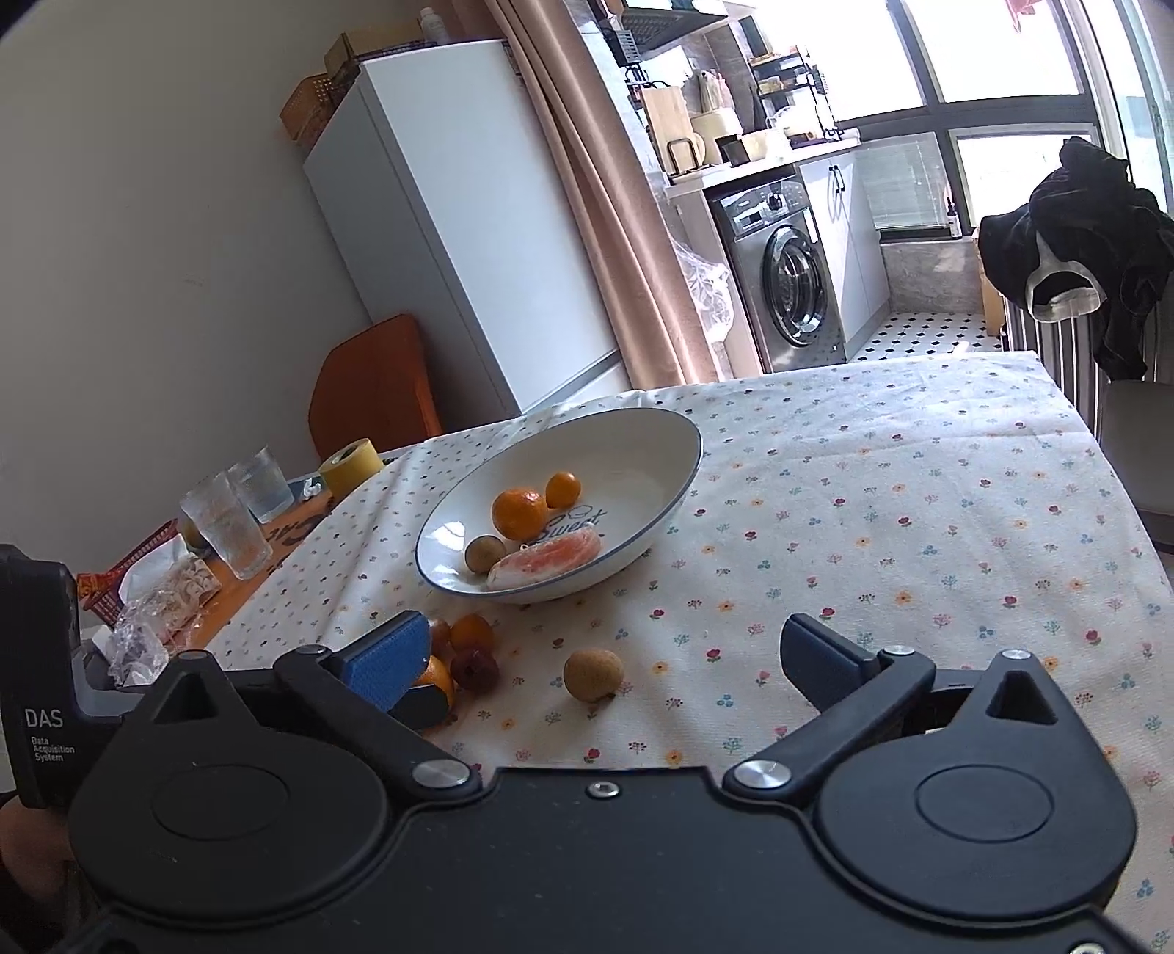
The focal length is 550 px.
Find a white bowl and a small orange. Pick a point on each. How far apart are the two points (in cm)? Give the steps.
White bowl: at (633, 459), depth ≈ 40.6 cm
Small orange: at (519, 511), depth ≈ 36.9 cm
Difference in the image plane ≈ 8.8 cm
Depth difference = 40.6 - 36.9 = 3.7 cm
Straight-line distance = sqrt(difference in the image plane^2 + depth difference^2) = sqrt(8.8^2 + 3.7^2) = 9.5 cm
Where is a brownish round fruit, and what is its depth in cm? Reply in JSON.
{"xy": [593, 674], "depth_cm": 24.0}
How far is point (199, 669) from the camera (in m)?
0.070
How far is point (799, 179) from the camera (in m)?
1.736
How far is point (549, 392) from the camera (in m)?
1.203
